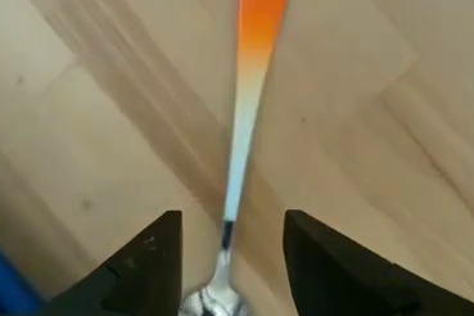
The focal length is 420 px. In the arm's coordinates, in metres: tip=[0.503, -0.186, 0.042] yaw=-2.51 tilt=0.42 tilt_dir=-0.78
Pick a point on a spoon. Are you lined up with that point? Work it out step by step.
Spoon: at (234, 147)
Spot straight below the gripper: (235, 223)
Error right in the picture ≈ -0.001 m
Error up in the picture ≈ 0.026 m
Picture right, in the arm's axes = (cos(yaw), sin(yaw)) = (cos(-2.51), sin(-2.51)) = (-0.807, -0.590)
Picture up, in the arm's axes = (-sin(yaw), cos(yaw)) = (0.590, -0.807)
Move = error right * picture right + error up * picture up = -0.001 * (-0.807, -0.590) + 0.026 * (0.590, -0.807) = (0.016, -0.020) m
Target = tip + move = (0.503, -0.186) + (0.016, -0.020) = (0.519, -0.206) m
Distance to move = sqrt(0.016^2 + (-0.020)^2) = 0.026 m
Lined up (within 0.02 m)? 0.026 >= 0.02, so no
